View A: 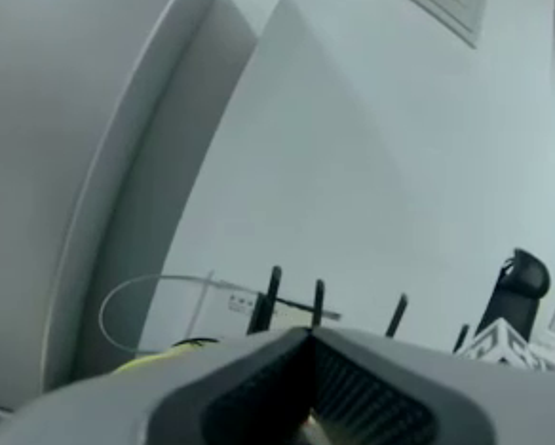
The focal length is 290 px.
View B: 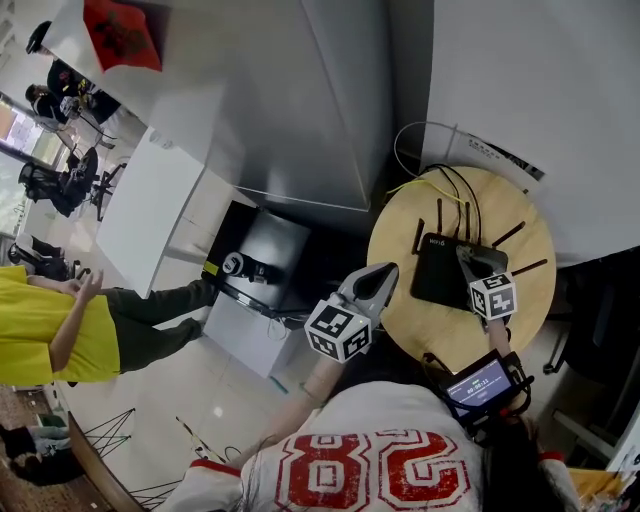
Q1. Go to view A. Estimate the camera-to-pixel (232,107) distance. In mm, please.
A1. About 494 mm

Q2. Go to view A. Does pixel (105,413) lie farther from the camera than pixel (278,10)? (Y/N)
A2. N

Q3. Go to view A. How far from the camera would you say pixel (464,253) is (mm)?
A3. About 660 mm

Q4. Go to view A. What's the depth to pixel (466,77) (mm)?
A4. About 567 mm

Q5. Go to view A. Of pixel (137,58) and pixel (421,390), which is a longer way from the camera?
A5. Pixel (137,58)

